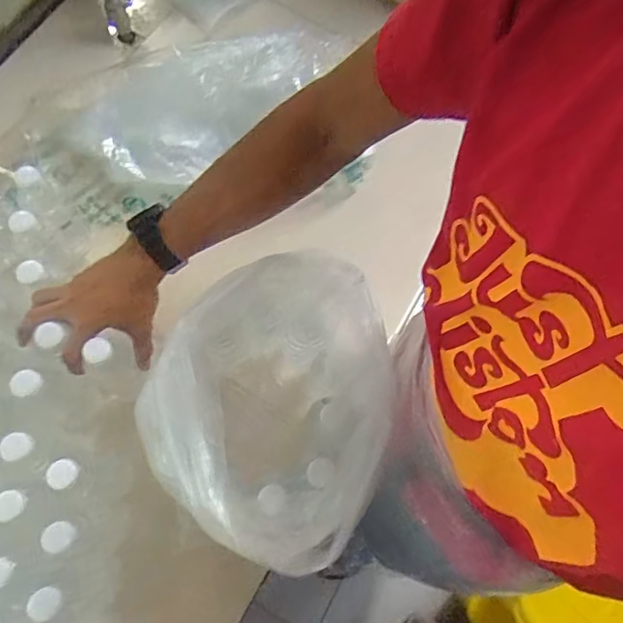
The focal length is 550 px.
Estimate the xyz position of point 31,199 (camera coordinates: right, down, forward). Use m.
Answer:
(-0.341, -0.136, 0.670)

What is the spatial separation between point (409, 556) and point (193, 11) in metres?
0.873

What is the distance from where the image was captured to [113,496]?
2.211 feet

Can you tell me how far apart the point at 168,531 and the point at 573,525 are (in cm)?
53.2

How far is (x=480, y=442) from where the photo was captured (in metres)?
0.390

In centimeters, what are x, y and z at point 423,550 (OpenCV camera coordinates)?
(11.9, 25.6, 58.8)

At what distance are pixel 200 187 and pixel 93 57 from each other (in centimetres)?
56.8

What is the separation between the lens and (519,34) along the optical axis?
26.9 centimetres

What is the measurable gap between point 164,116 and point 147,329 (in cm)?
33.8

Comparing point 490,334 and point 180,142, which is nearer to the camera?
point 490,334

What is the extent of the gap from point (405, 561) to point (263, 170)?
18.63 inches

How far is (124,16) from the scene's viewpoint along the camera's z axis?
2.888 ft

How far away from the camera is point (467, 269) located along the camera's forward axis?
1.260ft

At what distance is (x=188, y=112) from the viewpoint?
0.777 meters

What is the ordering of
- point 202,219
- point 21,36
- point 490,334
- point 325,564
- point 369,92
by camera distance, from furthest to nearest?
1. point 21,36
2. point 202,219
3. point 325,564
4. point 369,92
5. point 490,334

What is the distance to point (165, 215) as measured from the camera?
21.31 inches

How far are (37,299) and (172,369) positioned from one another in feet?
0.651

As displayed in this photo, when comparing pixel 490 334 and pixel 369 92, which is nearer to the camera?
pixel 490 334

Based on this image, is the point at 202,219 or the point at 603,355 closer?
the point at 603,355

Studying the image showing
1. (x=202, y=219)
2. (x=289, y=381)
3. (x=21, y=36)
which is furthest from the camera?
(x=21, y=36)

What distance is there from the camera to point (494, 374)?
0.382m

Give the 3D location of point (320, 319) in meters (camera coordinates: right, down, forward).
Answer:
(0.010, 0.008, 0.565)

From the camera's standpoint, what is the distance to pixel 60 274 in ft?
2.443
